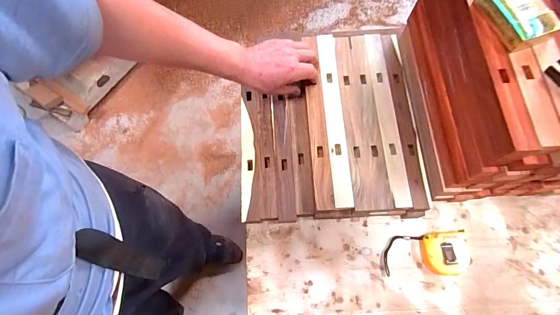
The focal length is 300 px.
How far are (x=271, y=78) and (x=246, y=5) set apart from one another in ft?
4.440

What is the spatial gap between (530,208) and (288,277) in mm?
428

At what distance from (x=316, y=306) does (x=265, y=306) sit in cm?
8.1

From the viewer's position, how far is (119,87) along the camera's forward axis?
4.698 feet

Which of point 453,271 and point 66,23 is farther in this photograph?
point 453,271

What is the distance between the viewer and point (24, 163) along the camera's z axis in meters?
0.214

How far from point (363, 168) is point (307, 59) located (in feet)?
0.651

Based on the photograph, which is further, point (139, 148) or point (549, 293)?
point (139, 148)

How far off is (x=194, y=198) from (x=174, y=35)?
0.966 meters

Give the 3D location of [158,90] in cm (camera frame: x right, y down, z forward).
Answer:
(-59.4, -32.9, 146.8)

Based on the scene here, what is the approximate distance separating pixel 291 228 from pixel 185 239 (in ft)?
0.964

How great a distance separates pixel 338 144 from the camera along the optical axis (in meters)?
0.499

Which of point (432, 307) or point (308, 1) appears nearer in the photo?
point (432, 307)

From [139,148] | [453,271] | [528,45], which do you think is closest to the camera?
[528,45]

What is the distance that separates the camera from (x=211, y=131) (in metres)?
1.373

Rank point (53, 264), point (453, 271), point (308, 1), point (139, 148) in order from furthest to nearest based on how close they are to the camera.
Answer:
point (308, 1) → point (139, 148) → point (453, 271) → point (53, 264)

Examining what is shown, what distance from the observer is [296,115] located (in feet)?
1.811

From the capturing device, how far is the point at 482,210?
1.687 ft

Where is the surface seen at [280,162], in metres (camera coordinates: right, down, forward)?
(0.000, 0.009, 0.519)

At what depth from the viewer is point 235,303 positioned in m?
1.120

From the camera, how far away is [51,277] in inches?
9.68

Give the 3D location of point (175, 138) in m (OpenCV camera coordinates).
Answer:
(-0.471, -0.085, 1.353)

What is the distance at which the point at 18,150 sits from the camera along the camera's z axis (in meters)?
0.212
